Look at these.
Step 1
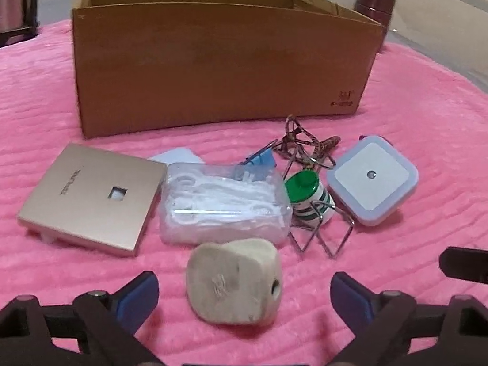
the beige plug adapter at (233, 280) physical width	5 cm.
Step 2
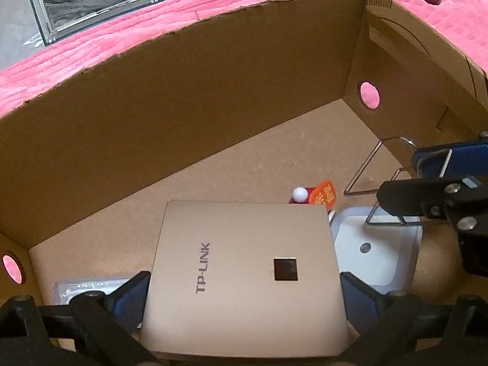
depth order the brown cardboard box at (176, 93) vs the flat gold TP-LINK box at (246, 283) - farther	The brown cardboard box.
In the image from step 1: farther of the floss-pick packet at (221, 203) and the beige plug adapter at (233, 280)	The floss-pick packet.
